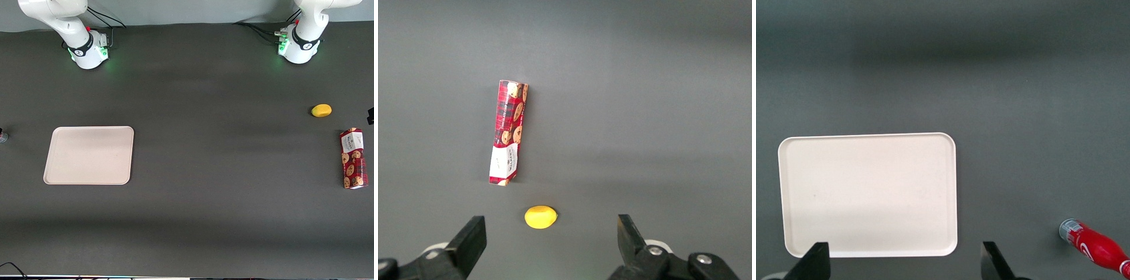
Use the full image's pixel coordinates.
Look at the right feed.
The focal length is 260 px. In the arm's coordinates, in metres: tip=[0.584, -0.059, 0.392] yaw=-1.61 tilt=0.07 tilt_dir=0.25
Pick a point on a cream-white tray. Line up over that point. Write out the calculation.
Cream-white tray: at (868, 193)
Spot straight below the gripper: (919, 171)
Offset right in the picture ≈ -0.112 m
Offset up in the picture ≈ -0.047 m
Picture right, in the arm's axes = (cos(yaw), sin(yaw)) = (cos(-1.61), sin(-1.61)) = (-0.039, -0.999)
Picture up, in the arm's axes = (-sin(yaw), cos(yaw)) = (0.999, -0.039)
Move = offset right × picture right + offset up × picture up = -0.112 × (-0.039, -0.999) + (-0.047) × (0.999, -0.039) = (-0.043, 0.114) m
Target = tip + move = (0.584, -0.059) + (-0.043, 0.114) = (0.541, 0.055) m
Length of the move = √((-0.043)² + 0.114²) = 0.122 m
Lined up to begin with (within 0.02 m)? 0.122 ≥ 0.02, so no
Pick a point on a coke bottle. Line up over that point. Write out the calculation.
Coke bottle: at (1096, 245)
Spot straight below the gripper: (919, 171)
Offset right in the picture ≈ 0.309 m
Offset up in the picture ≈ -0.125 m
Picture right, in the arm's axes = (cos(yaw), sin(yaw)) = (cos(-1.61), sin(-1.61)) = (-0.039, -0.999)
Picture up, in the arm's axes = (-sin(yaw), cos(yaw)) = (0.999, -0.039)
Move = offset right × picture right + offset up × picture up = 0.309 × (-0.039, -0.999) + (-0.125) × (0.999, -0.039) = (-0.137, -0.304) m
Target = tip + move = (0.584, -0.059) + (-0.137, -0.304) = (0.447, -0.363) m
Length of the move = √((-0.137)² + (-0.304)²) = 0.333 m
Lined up to begin with (within 0.02 m)? 0.333 ≥ 0.02, so no
